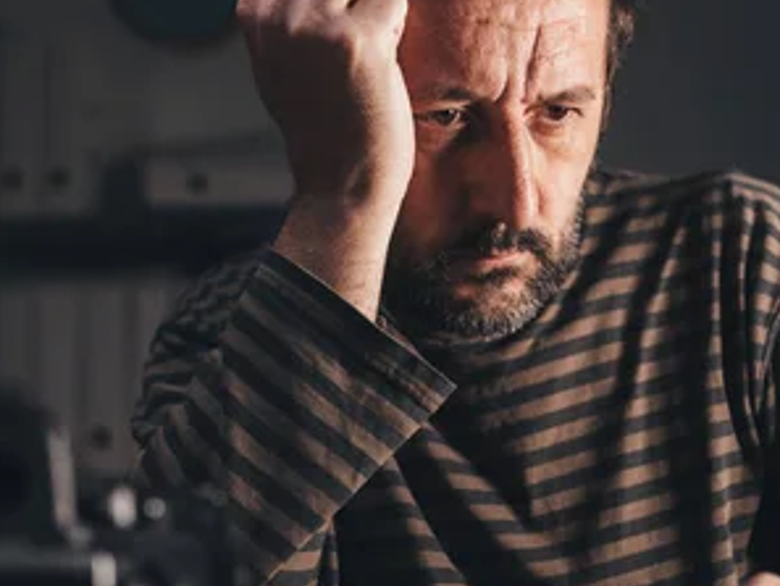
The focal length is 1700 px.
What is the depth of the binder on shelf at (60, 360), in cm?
212.1
